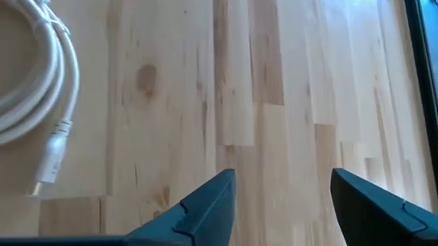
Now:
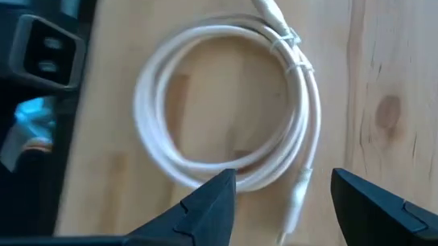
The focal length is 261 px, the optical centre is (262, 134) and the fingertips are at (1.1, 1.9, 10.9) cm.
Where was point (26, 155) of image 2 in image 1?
out of view
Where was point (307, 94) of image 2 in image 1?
[61, 51]
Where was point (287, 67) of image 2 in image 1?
[34, 21]
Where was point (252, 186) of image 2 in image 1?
out of view
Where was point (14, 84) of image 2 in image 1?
out of view
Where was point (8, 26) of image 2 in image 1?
out of view
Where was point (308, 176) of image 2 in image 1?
[68, 128]
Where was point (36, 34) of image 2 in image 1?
out of view
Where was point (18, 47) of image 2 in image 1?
out of view
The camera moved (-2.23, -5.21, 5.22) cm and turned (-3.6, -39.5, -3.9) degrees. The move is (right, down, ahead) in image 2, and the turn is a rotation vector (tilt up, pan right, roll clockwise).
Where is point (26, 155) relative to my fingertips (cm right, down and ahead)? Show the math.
Same point in image 1: out of view, so can't triangulate
Depth by eye ~ 21.9 cm
Right of the camera ~ -20.1 cm
Down from the camera ~ 1.8 cm
From the fingertips = (right, down, depth) - fingertips = (-20.1, 1.8, 21.9) - (1.1, 1.9, 10.9) = (-21.2, -0.1, 11.0) cm
Between the fingers? no
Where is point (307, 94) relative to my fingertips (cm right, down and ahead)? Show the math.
Same point in image 1: (61, 51)
Lens distortion: small
With the camera's turn undone = (61, 51) rotated by (3.6, 39.5, 3.9) degrees = (274, 46)
Shift in y = 46 - 94 = -48 px
Pixels from centre = 46 - 134 = -88 px
Depth = (focal length * move down - pixels from centre * move ahead) / shift = (261 * (-5.21) - (-88) * 5.22) / (-48) = (-1359.81 - (-459.36)) / (-48) = -900.45 / (-48) = 18.8 cm
Right of the camera = (x - centre x) * depth / focal length = (307 - 262) * 18.8 / 261 = 3.2 cm
Down from the camera = (y - centre y) * depth / focal length = (94 - 134) * 18.8 / 261 = -2.9 cm
From the fingertips = (right, down, depth) - fingertips = (3.2, -2.9, 18.8) - (1.1, 1.9, 10.9) = (2.1, -4.8, 7.9) cm
Between the fingers? no
